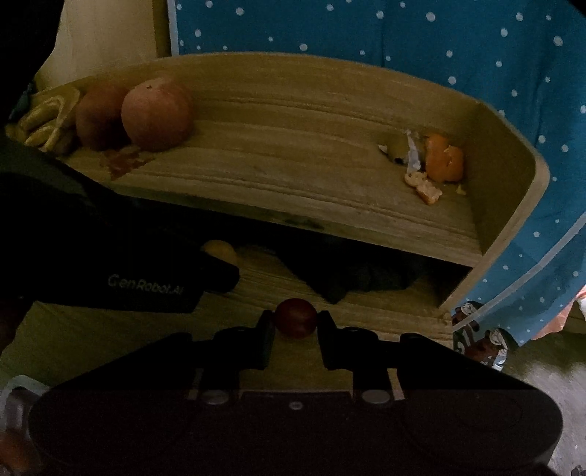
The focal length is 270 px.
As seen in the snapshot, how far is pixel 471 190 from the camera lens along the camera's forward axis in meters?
0.169

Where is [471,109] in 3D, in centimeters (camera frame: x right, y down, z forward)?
(13.9, -11.4, 16.2)

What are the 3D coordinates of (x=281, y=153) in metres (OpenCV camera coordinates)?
(-0.011, -0.073, 0.194)

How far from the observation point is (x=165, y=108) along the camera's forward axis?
167 mm

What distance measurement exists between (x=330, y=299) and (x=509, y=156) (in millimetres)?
156

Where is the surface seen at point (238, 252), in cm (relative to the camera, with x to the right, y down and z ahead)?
(-4.7, 0.0, 21.9)

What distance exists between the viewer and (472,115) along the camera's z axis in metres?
0.164

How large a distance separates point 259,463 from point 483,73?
0.845ft

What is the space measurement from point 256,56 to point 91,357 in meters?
0.266

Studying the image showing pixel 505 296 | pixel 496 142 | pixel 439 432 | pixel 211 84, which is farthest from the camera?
pixel 505 296

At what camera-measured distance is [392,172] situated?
0.187m

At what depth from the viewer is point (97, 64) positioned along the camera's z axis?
0.201 meters

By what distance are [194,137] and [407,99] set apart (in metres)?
0.177

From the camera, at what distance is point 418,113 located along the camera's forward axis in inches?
7.18

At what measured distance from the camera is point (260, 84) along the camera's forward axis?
0.195m

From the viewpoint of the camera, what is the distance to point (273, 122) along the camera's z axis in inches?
8.51

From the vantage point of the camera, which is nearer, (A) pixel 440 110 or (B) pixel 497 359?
(A) pixel 440 110

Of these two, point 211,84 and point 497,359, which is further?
point 497,359

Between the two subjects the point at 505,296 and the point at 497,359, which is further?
the point at 497,359

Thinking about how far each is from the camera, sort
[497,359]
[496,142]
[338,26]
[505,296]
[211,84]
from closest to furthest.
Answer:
1. [496,142]
2. [338,26]
3. [211,84]
4. [505,296]
5. [497,359]

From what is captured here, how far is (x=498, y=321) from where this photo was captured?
0.290 meters

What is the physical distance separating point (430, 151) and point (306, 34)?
0.135 m

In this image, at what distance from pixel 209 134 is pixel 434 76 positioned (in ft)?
0.637
